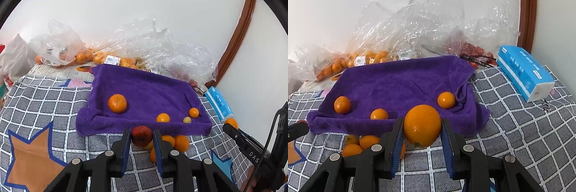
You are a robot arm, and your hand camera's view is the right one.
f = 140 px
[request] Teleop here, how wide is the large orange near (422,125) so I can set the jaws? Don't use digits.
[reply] Three centimetres.
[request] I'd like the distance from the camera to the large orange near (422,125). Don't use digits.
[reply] Ten centimetres.
